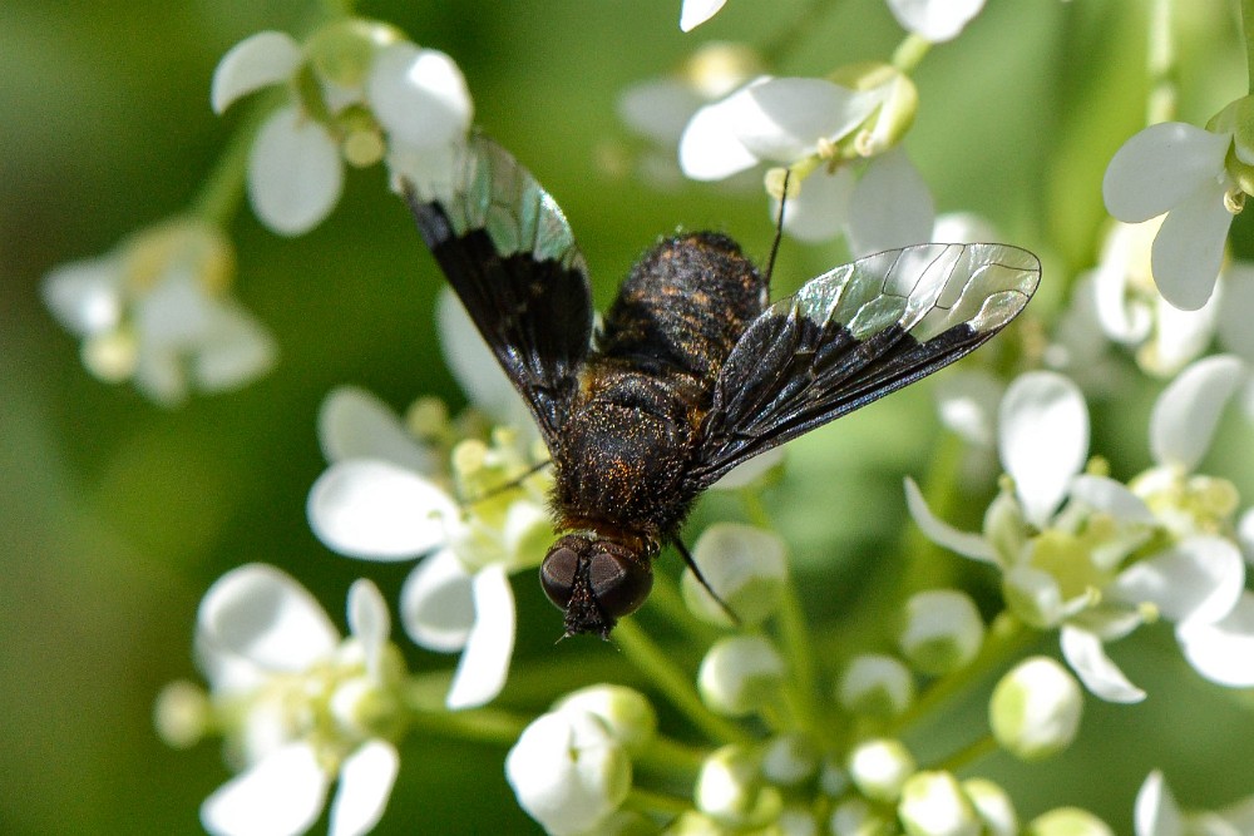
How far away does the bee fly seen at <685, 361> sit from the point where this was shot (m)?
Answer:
0.064 m
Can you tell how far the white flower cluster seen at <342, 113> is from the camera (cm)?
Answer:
6.7 cm
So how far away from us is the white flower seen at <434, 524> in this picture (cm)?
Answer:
6.7 cm
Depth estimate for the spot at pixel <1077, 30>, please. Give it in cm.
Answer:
7.2 cm
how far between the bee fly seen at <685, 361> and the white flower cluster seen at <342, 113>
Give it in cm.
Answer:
1.1 cm
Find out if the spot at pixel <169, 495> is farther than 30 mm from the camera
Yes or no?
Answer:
Yes
